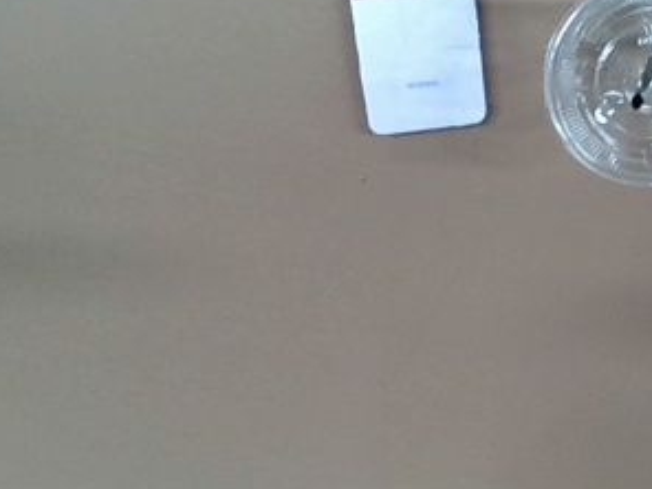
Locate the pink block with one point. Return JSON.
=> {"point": null}
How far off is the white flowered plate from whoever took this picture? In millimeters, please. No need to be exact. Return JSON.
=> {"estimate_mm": null}
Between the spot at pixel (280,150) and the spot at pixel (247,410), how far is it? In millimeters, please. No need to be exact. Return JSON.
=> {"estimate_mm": 196}
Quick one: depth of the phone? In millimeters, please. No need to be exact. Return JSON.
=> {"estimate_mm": 520}
